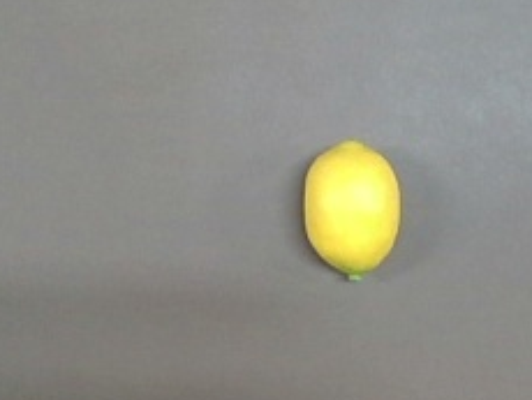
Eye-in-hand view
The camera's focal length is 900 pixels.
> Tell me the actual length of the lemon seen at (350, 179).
9.0 centimeters
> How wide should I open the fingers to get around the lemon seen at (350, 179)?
5.9 centimeters
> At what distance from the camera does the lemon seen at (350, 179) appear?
56.6 centimeters
